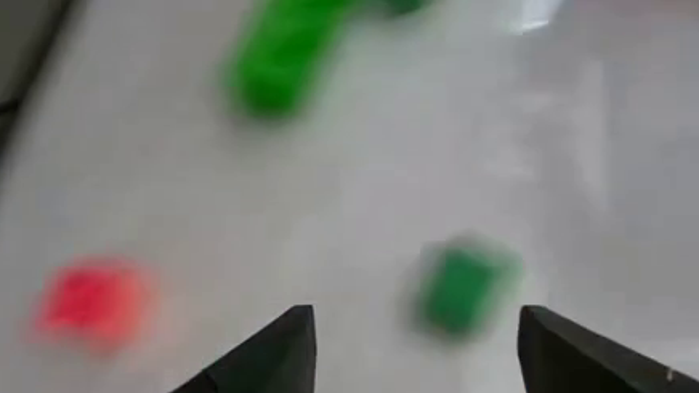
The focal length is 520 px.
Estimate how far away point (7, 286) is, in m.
0.257
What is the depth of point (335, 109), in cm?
28.5
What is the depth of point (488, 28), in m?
0.301
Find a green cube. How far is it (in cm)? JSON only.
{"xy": [464, 287], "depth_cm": 20.6}
